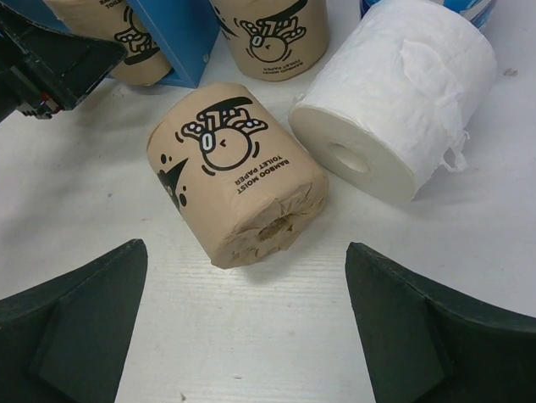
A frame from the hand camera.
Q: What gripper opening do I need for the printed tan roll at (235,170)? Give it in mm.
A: 100 mm
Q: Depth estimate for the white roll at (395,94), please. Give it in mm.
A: 225 mm
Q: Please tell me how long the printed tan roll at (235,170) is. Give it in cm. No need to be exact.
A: 15 cm
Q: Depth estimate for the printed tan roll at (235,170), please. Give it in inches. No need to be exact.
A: 10 in
